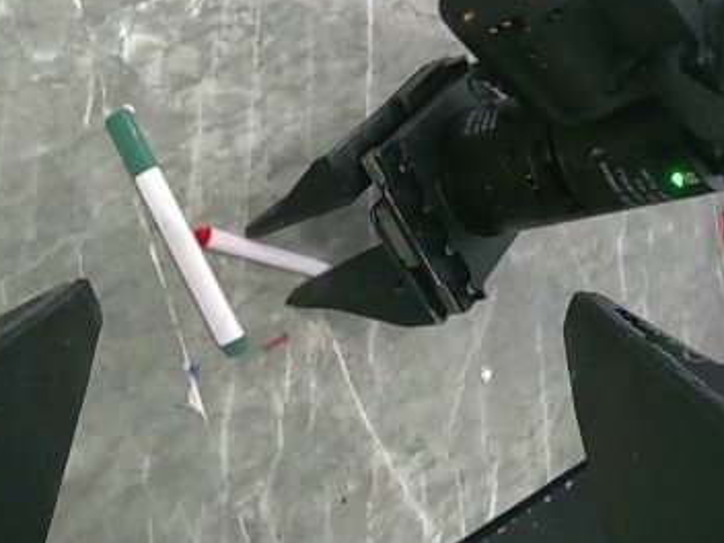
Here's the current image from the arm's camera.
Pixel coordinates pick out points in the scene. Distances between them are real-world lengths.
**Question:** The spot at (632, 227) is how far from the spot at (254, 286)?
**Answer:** about 318 millimeters

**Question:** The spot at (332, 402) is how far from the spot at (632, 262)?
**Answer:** about 279 millimeters

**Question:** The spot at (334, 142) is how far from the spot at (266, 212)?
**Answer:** about 83 millimeters

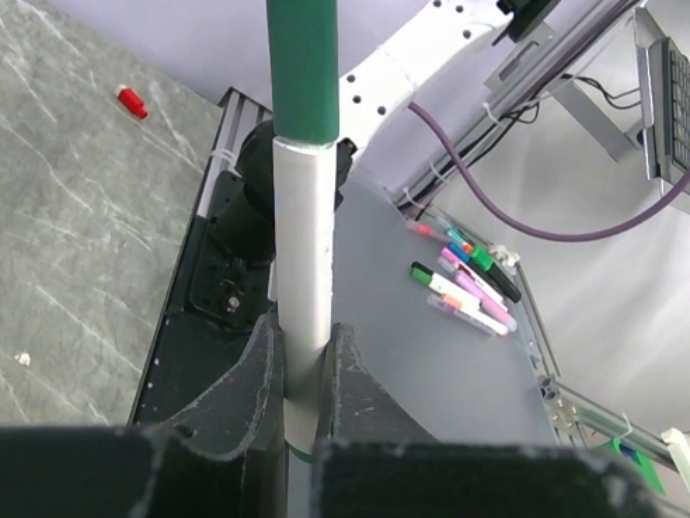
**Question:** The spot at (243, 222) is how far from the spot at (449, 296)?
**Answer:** about 332 millimeters

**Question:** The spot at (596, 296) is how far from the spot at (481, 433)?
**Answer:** about 671 millimeters

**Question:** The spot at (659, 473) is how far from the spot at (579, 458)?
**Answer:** about 951 millimeters

